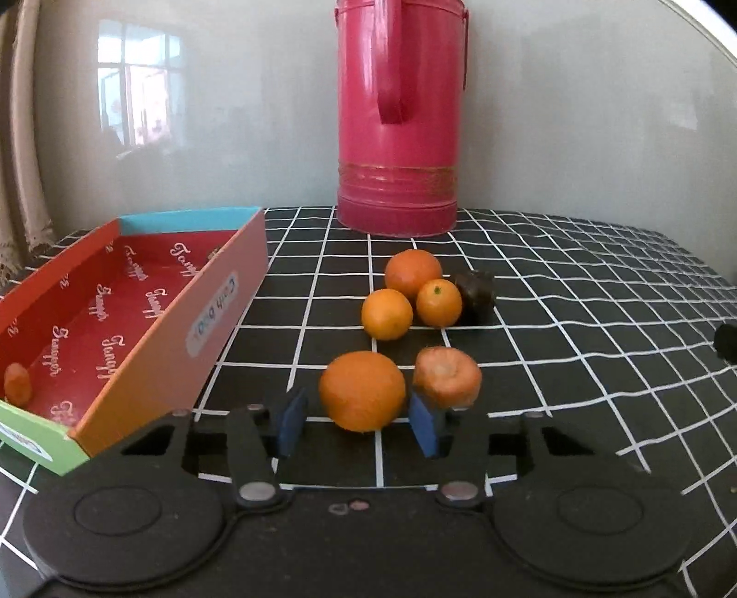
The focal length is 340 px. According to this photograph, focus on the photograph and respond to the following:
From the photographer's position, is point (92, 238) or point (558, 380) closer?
point (558, 380)

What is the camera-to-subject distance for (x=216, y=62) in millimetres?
374

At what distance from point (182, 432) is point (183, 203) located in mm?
518

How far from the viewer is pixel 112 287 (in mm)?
267

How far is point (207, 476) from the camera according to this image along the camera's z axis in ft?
0.423

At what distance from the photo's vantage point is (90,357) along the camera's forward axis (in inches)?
7.24

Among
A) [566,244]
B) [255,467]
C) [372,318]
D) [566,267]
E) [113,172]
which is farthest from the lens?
[113,172]

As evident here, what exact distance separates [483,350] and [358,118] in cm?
26.6

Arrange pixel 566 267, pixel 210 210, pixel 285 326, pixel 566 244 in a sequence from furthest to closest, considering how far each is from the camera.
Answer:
1. pixel 566 244
2. pixel 566 267
3. pixel 210 210
4. pixel 285 326

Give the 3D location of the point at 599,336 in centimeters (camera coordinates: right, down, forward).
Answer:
(18.2, 1.9, 21.8)

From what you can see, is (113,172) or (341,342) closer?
(341,342)

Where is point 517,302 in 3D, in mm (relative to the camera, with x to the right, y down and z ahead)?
(125, -7, 257)

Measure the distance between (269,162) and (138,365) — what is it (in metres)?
0.427

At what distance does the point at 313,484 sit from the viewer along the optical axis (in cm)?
13.2

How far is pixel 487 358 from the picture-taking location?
0.201 meters

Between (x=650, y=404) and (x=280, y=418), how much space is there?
0.715 ft

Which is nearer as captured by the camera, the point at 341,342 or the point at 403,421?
the point at 403,421

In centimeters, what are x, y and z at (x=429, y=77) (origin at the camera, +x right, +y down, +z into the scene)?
(6.7, -23.4, 28.1)

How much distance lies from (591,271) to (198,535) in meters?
0.396

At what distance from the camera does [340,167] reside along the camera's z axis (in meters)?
0.380

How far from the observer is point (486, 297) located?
0.221 meters

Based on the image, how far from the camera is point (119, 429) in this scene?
0.321ft

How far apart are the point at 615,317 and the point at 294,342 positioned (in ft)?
0.873
